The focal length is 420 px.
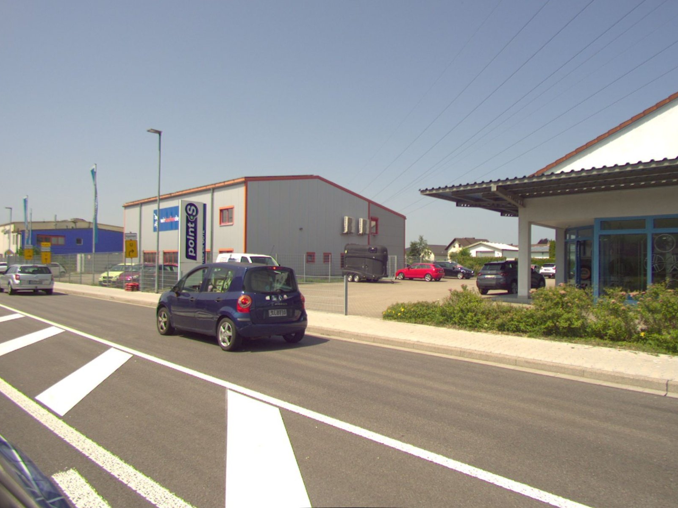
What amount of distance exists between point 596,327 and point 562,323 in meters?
0.60

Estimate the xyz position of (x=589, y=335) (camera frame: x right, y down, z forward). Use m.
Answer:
(4.90, 1.55, 8.06)

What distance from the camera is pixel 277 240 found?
32.7m

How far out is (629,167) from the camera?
400 inches

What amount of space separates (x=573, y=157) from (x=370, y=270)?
18914 mm

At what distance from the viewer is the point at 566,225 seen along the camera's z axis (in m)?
15.5

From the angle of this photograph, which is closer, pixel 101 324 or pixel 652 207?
pixel 101 324

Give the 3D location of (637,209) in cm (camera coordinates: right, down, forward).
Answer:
(877, -126, 1206)

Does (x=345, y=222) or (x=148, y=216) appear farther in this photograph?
(x=148, y=216)

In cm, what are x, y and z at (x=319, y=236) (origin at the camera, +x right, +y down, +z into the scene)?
(-158, -148, 3600)

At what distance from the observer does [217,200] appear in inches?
1309

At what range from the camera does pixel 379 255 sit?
101 ft

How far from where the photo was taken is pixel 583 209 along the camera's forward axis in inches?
514

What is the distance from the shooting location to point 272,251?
3236 cm

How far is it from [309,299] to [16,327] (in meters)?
7.79

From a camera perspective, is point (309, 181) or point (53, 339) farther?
point (309, 181)

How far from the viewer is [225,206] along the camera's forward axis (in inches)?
1282

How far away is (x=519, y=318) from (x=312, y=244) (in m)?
27.3

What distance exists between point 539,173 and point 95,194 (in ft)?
91.7

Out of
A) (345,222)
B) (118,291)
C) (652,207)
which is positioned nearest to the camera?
(652,207)

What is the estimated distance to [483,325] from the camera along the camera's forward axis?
9205mm

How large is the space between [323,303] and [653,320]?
6.00m

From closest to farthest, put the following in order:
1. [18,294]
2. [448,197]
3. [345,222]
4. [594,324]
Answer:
1. [594,324]
2. [448,197]
3. [18,294]
4. [345,222]
